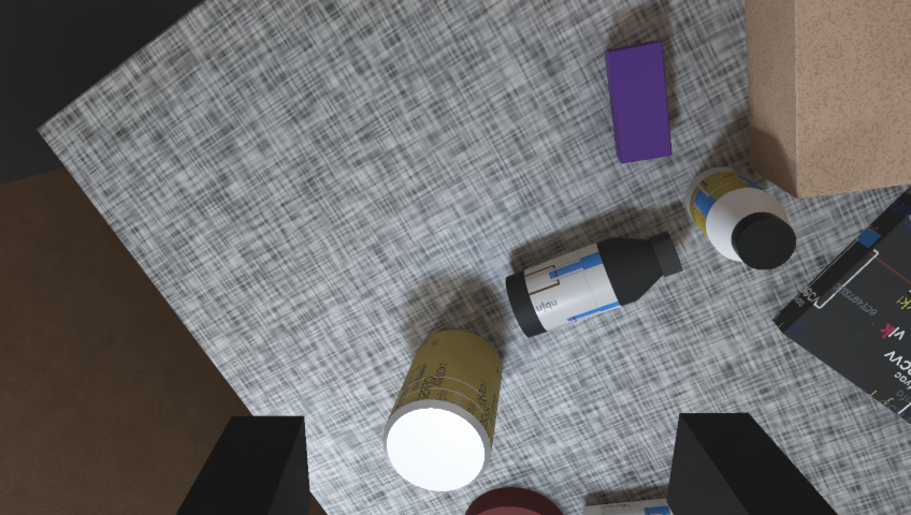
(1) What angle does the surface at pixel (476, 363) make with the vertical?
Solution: 0°
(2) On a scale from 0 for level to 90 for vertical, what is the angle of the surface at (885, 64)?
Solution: 0°
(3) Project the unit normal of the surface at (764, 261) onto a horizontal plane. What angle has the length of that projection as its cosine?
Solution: 90°
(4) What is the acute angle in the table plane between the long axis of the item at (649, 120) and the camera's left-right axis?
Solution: 78°
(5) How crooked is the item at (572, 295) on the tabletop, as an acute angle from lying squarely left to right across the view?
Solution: 25°
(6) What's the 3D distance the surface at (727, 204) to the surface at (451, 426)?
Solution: 219 mm
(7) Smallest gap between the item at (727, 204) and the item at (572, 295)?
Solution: 19 mm
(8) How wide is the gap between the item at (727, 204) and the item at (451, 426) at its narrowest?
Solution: 181 mm
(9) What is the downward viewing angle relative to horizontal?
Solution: 68°
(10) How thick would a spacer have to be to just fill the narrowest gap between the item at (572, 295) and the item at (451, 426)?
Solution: 39 mm
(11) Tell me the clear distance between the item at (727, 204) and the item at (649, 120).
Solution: 31 mm
